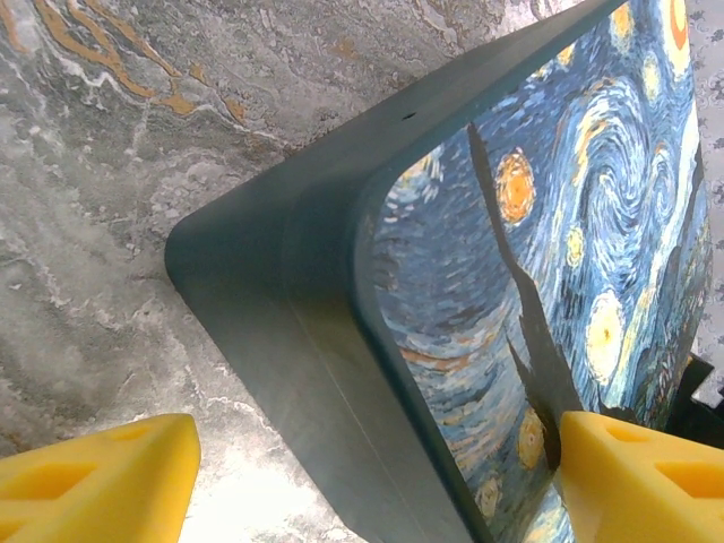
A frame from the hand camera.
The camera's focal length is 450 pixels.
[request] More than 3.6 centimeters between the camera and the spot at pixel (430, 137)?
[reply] Yes.
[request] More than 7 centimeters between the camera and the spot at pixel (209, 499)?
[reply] Yes.
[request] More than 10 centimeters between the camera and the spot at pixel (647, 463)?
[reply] No.
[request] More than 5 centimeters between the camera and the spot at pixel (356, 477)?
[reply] Yes.
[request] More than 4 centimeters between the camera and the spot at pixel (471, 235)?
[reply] Yes.
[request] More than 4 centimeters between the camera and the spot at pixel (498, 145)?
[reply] Yes.
